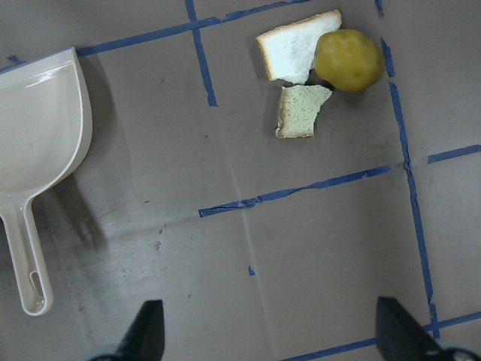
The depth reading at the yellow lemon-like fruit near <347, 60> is 0.405 metres.
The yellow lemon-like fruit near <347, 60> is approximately 0.086 metres in width.
